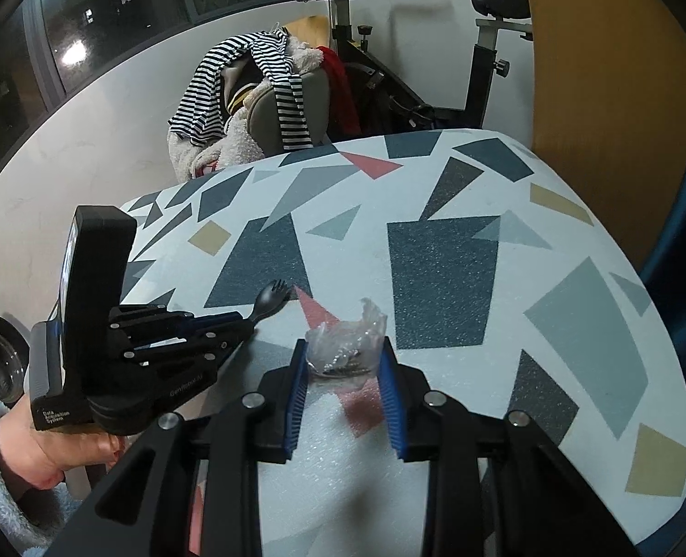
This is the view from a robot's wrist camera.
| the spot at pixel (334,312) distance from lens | 8.8 inches |
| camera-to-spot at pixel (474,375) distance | 6.3 inches |
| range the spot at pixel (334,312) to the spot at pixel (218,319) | 3.7 inches |
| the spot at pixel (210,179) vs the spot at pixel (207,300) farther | The spot at pixel (210,179) |
